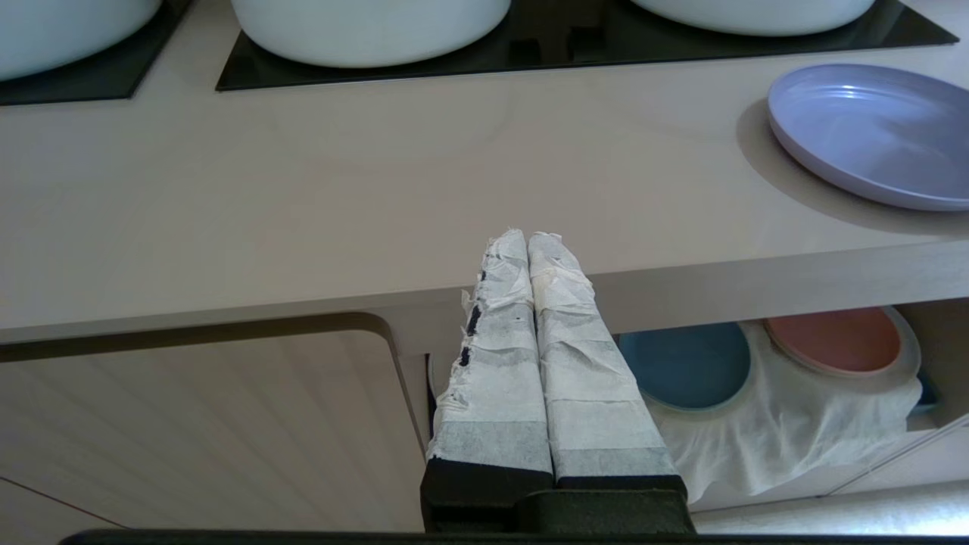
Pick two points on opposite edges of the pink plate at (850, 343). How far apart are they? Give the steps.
True size ≈ 19.1 cm
Edges: (784, 350), (900, 338)
Size in pixels = √((900 − 784)² + (350 − 338)²) = 117 px
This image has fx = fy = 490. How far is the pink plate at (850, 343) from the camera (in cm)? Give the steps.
Depth = focal length × true size ÷ size in pixels = 490 × 19.1 ÷ 117 = 80.0 cm
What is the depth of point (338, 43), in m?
0.49
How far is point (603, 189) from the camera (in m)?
0.40
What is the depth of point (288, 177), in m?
0.42
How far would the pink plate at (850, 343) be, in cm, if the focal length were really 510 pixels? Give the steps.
Depth = focal length × true size ÷ size in pixels = 510 × 19.1 ÷ 117 = 83.3 cm
